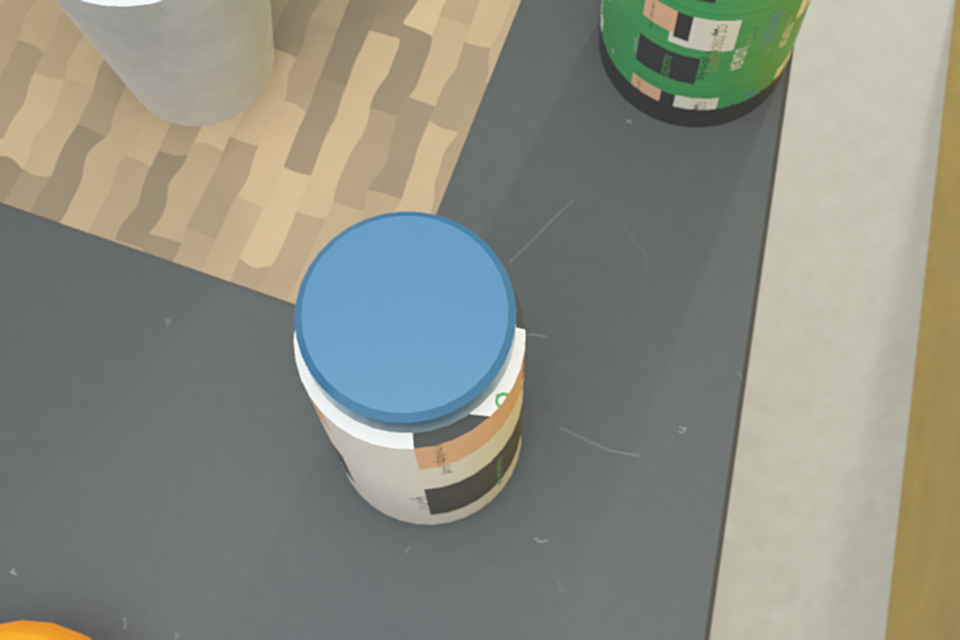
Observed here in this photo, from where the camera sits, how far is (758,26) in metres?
0.482

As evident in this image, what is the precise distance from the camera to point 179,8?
1.494ft

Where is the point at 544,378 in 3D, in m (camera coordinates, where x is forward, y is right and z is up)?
(0.523, 0.022, -0.020)

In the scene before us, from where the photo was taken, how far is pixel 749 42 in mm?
492

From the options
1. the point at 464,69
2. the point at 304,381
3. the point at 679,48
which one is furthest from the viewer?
the point at 464,69

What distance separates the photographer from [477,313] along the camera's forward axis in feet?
1.270

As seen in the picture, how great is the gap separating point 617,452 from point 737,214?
0.095 metres

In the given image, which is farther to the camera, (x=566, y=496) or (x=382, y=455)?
(x=566, y=496)

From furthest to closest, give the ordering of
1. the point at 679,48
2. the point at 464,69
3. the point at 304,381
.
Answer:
the point at 464,69
the point at 679,48
the point at 304,381

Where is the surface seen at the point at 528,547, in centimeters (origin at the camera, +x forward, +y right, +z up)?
(50.6, 1.6, -7.4)

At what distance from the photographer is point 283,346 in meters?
0.528

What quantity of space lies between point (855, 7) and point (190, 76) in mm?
871

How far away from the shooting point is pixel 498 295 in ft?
1.275

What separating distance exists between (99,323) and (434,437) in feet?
0.597

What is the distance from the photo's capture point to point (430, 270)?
391mm

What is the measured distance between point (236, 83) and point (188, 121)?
3.0cm

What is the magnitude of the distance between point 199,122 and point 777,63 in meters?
0.201

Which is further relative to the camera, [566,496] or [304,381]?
[566,496]

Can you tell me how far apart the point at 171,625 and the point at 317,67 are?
202 millimetres

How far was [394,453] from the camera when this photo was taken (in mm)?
404

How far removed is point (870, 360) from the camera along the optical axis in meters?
1.171

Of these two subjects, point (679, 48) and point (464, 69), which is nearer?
point (679, 48)

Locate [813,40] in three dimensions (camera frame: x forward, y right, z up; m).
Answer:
(1.252, 0.269, 0.225)
